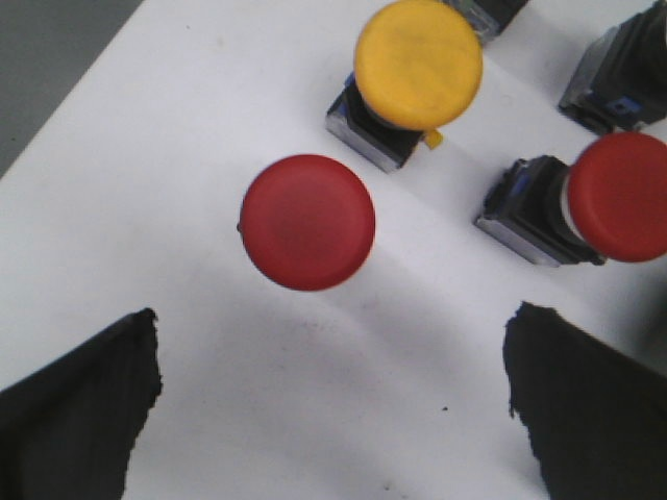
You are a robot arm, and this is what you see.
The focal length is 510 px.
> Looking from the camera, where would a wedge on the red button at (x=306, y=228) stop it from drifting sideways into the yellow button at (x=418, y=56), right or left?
right
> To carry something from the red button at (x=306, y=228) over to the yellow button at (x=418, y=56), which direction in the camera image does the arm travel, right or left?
right
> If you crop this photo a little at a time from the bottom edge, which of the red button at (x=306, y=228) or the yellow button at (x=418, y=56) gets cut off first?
the red button
